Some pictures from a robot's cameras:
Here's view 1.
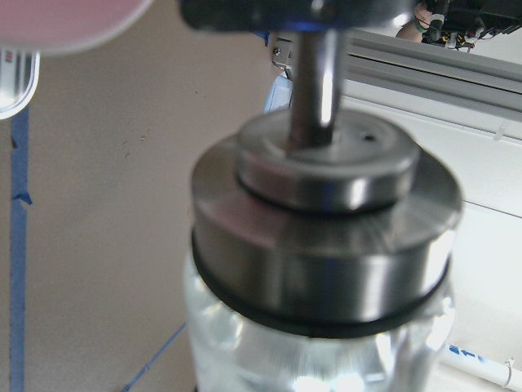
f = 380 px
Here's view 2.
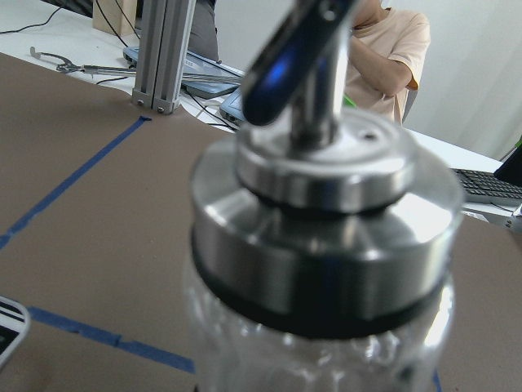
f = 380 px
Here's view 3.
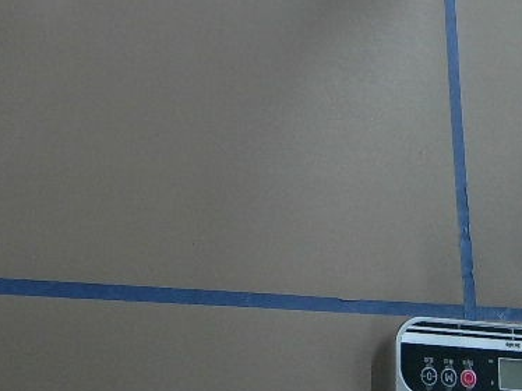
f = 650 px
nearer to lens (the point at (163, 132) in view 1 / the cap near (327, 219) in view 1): the cap near (327, 219) in view 1
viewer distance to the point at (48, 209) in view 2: 14.3 inches
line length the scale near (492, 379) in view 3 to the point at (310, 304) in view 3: 5.3 inches
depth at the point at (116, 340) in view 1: 14.2 inches
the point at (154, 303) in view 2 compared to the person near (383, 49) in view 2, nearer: the point at (154, 303) in view 2
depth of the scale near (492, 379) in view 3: 17.8 inches
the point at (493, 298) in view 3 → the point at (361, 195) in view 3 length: 5.0 inches
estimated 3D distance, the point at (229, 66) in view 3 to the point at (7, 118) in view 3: 6.2 inches
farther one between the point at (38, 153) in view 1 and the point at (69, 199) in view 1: the point at (69, 199) in view 1
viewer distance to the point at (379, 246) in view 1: 8.3 inches
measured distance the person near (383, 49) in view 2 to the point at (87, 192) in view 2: 49.6 inches
